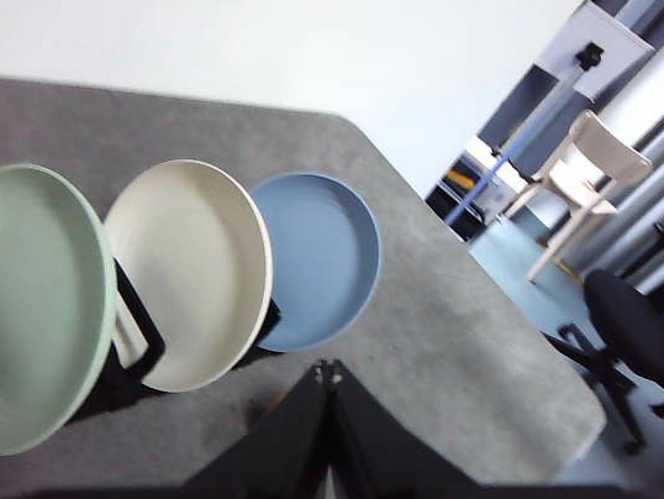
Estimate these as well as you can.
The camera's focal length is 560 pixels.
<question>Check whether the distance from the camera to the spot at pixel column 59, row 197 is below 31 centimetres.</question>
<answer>No</answer>
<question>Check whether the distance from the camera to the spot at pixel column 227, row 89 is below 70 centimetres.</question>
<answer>No</answer>
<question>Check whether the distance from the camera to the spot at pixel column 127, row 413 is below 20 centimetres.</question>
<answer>No</answer>
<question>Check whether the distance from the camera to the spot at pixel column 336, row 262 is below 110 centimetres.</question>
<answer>Yes</answer>
